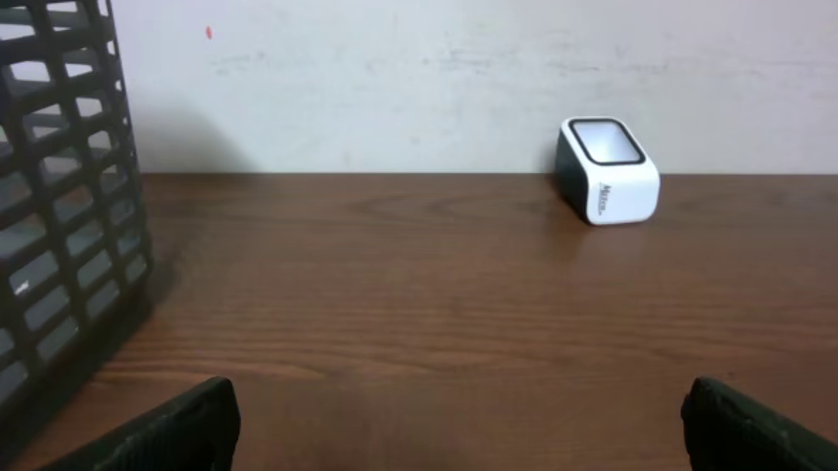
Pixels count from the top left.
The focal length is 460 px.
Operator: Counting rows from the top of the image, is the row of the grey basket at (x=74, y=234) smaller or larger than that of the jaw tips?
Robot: smaller
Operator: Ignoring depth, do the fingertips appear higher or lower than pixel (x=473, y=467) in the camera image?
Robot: higher
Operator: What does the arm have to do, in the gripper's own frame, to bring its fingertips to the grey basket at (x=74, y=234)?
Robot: left by 22.1 cm; down by 4.0 cm; forward by 16.7 cm
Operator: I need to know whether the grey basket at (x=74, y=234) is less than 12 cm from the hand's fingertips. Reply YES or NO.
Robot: NO
